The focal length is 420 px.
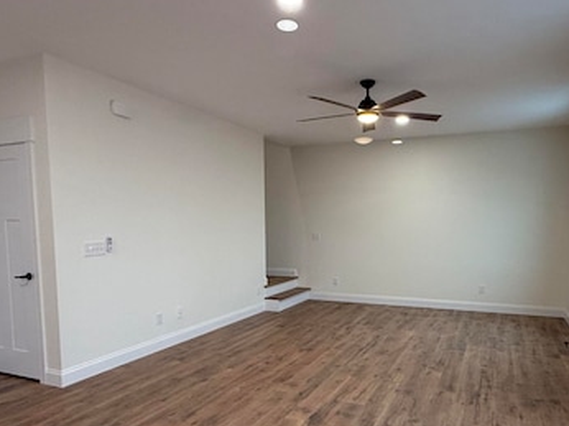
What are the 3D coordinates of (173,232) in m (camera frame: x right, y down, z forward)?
(-1.20, 0.26, 4.97)

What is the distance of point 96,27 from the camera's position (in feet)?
10.7

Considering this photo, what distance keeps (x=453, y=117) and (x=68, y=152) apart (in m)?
4.34

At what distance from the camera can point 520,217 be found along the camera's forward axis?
19.9ft

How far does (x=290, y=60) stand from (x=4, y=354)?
370 centimetres

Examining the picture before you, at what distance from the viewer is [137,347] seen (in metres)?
4.44

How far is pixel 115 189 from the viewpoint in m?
4.33

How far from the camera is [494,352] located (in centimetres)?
425

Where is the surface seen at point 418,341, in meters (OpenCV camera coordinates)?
(1.62, 1.55, 4.77)

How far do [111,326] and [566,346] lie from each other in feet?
16.0

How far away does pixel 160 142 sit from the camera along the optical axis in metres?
4.84

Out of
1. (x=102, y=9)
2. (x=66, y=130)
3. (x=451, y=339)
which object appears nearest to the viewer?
(x=102, y=9)

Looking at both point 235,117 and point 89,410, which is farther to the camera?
point 235,117

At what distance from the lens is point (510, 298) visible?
609cm

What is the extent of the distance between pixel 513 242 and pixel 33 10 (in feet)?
20.2

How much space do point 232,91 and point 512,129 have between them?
13.6ft

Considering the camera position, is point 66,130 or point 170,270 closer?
point 66,130

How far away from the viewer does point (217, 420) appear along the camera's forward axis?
9.75 ft

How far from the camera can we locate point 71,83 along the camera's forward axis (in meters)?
4.00

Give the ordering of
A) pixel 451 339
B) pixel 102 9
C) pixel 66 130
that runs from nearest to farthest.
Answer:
pixel 102 9 → pixel 66 130 → pixel 451 339

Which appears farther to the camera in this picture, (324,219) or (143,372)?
(324,219)

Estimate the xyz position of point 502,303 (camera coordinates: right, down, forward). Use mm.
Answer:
(3425, 1427, 6138)

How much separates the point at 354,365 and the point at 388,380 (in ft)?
1.60
